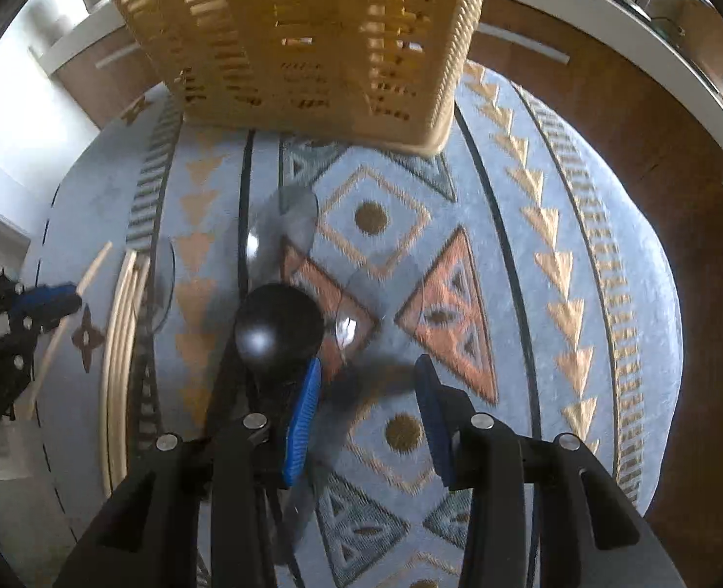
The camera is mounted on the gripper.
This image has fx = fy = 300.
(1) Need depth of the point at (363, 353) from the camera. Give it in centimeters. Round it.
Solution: I'd estimate 13 centimeters.
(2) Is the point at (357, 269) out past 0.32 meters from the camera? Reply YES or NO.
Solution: NO
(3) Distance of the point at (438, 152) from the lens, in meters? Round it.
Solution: Maybe 0.15 meters.
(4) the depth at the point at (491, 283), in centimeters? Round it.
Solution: About 14 centimeters.
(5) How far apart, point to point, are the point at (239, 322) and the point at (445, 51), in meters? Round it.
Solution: That's roughly 0.14 meters.
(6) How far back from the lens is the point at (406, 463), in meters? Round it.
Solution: Maybe 0.12 meters.
